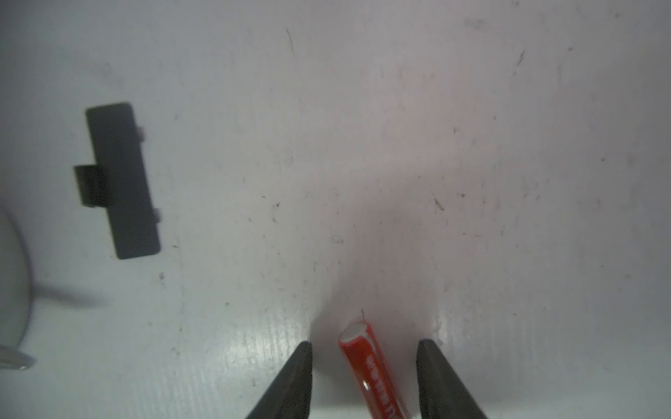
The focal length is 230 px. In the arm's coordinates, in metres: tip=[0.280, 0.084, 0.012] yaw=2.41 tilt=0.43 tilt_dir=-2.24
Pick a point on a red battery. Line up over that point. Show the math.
Red battery: at (370, 366)
Where the gripper would land: (351, 351)
Offset right in the picture ≈ 0.008 m
Offset up in the picture ≈ 0.000 m
Picture right, in the arm's axes = (cos(yaw), sin(yaw)) = (cos(2.41), sin(2.41)) = (-0.744, 0.668)
Picture up, in the arm's axes = (-sin(yaw), cos(yaw)) = (-0.668, -0.744)
Move = offset right · picture right + offset up · picture up = 0.008 · (-0.744, 0.668) + 0.000 · (-0.668, -0.744) = (-0.006, 0.005) m
New position = tip + move = (0.280, 0.084) + (-0.006, 0.005) = (0.274, 0.089) m
Length of the move = √((-0.006)² + 0.005²) = 0.008 m
Already lined up (within 0.02 m)? 0.008 < 0.02, so yes
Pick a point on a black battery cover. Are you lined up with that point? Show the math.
Black battery cover: at (119, 181)
Where the gripper would land: (351, 351)
Offset right in the picture ≈ -0.092 m
Offset up in the picture ≈ 0.064 m
Picture right, in the arm's axes = (cos(yaw), sin(yaw)) = (cos(2.41), sin(2.41)) = (-0.744, 0.668)
Picture up, in the arm's axes = (-sin(yaw), cos(yaw)) = (-0.668, -0.744)
Move = offset right · picture right + offset up · picture up = -0.092 · (-0.744, 0.668) + 0.064 · (-0.668, -0.744) = (0.026, -0.109) m
New position = tip + move = (0.280, 0.084) + (0.026, -0.109) = (0.306, -0.025) m
Length of the move = √(0.026² + (-0.109)²) = 0.112 m
Lined up (within 0.02 m)? 0.112 ≥ 0.02, so no
